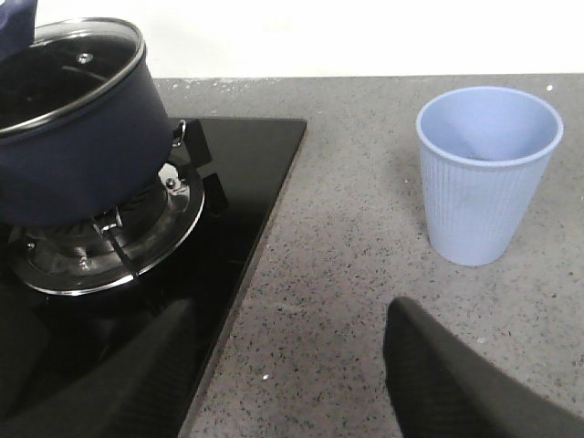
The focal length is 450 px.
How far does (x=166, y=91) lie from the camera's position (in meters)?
0.598

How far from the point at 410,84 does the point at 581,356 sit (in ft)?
1.124

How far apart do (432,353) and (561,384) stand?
23.4 cm

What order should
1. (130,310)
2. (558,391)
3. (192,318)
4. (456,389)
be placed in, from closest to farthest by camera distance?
(456,389) → (192,318) → (558,391) → (130,310)

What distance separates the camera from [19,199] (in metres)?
0.303

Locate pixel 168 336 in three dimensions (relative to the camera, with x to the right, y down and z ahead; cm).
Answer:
(-2.4, 2.6, 9.1)

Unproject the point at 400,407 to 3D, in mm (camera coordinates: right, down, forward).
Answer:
(21, 37, 85)

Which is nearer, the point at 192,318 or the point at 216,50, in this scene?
the point at 192,318

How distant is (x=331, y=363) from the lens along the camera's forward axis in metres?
0.294

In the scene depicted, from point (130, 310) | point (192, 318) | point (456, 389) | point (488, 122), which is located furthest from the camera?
point (130, 310)

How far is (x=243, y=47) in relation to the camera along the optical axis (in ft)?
1.861

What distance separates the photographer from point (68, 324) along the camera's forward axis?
34.1cm

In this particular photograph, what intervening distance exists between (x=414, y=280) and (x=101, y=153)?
0.237 meters

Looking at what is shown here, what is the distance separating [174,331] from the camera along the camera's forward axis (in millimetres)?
96

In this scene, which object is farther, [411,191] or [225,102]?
[225,102]

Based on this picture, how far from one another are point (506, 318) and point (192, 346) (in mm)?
268

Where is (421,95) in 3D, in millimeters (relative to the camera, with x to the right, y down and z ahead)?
(146, -125, 501)

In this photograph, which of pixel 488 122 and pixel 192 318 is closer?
pixel 192 318

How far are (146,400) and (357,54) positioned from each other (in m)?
0.523

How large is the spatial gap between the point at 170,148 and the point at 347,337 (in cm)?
20.6

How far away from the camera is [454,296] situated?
31.5 centimetres

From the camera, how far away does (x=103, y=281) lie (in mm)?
359

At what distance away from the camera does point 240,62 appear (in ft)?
1.915
